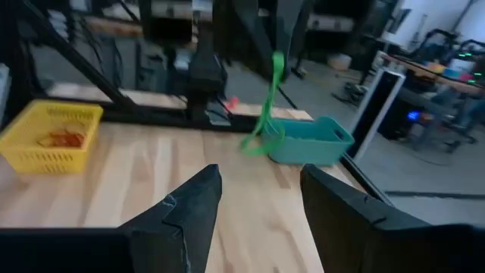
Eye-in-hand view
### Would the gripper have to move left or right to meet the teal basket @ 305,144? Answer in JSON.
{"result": "right"}

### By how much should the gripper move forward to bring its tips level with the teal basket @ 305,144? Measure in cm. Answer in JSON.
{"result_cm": 39}

